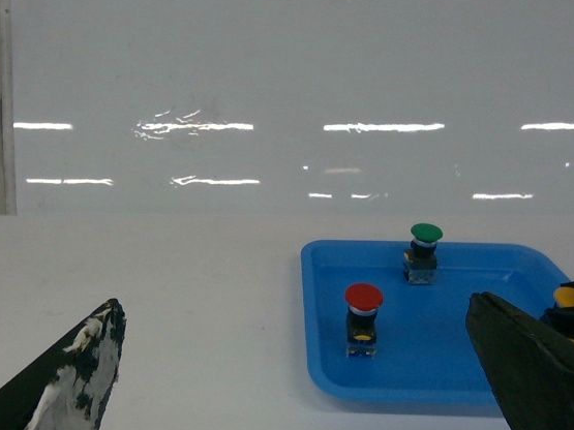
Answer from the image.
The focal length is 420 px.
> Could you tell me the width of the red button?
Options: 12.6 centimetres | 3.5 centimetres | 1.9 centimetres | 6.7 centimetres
3.5 centimetres
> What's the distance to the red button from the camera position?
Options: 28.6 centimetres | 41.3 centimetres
41.3 centimetres
